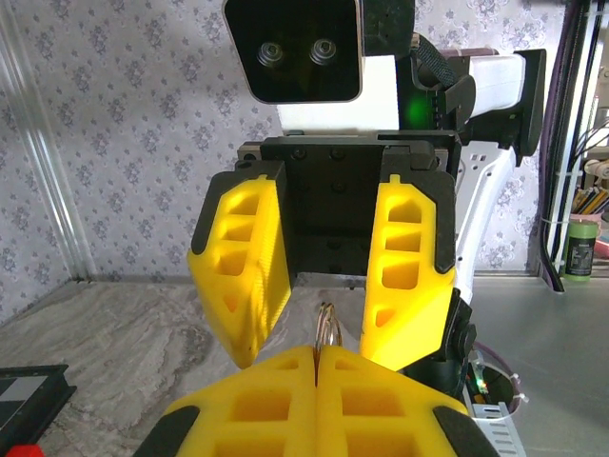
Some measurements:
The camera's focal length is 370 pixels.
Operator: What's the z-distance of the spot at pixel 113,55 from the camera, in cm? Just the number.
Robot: 71.4
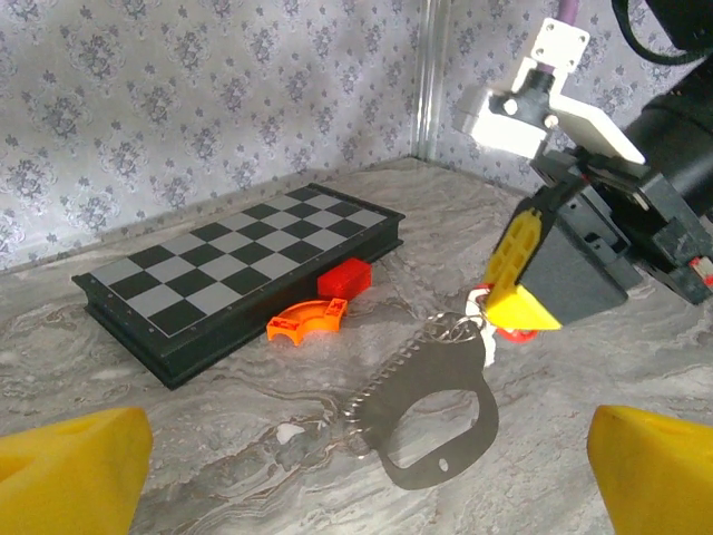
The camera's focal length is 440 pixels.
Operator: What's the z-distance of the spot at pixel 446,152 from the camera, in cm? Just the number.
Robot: 96.3
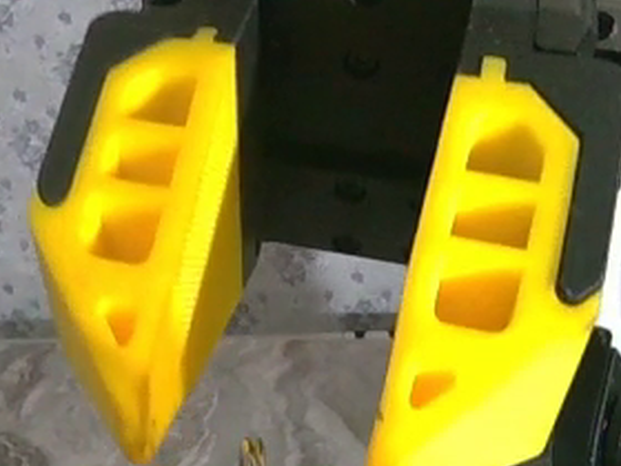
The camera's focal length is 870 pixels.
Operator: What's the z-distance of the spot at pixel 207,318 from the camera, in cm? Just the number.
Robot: 14.0
